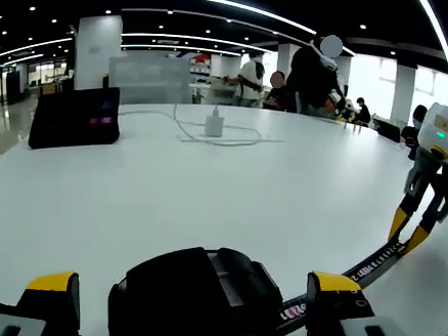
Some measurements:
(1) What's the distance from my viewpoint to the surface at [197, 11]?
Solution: around 3944 mm
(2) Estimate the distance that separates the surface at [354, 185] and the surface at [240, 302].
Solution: around 437 mm
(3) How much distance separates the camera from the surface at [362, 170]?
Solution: around 502 mm
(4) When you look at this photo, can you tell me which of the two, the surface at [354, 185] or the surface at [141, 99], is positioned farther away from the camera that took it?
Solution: the surface at [141, 99]
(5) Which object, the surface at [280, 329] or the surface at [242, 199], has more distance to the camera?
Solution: the surface at [242, 199]
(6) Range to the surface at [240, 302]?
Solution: around 66 mm
